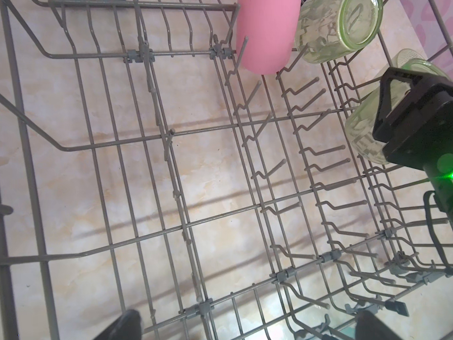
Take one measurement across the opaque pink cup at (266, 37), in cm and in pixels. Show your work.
True span ≈ 7.0 cm
Edges: (236, 37), (294, 37)
Apparent span = 294 - 236 = 58 px
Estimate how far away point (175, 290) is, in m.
0.27
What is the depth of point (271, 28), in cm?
24.6
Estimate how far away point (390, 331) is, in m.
0.08
